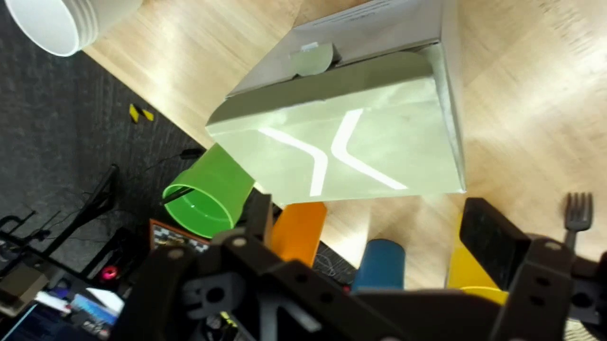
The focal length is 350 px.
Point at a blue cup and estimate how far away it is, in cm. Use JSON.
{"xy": [380, 265], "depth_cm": 51.6}
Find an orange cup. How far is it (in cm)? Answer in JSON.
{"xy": [298, 231], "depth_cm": 48.7}
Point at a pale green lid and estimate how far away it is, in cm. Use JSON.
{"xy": [332, 141], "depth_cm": 22.5}
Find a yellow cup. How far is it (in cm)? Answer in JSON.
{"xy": [467, 265], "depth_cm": 38.9}
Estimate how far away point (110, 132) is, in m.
2.160
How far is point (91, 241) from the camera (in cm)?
325.0
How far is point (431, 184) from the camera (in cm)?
24.8
